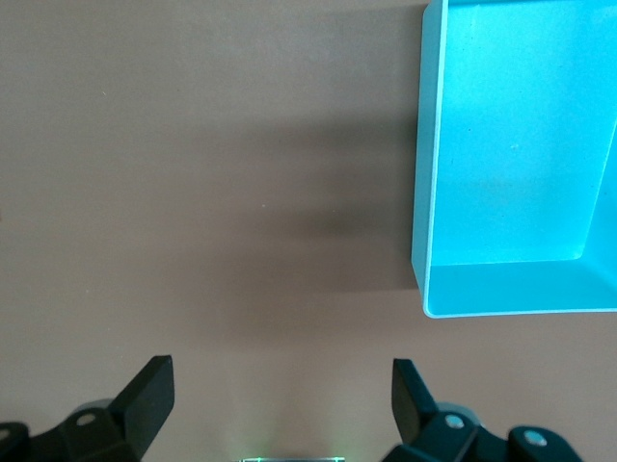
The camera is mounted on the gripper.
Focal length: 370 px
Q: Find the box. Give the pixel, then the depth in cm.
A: (511,135), 41.9 cm
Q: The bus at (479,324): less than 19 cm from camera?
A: I can't tell, because I don't see any bus.
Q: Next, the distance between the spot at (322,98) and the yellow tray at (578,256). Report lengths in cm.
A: I can't spot any yellow tray.
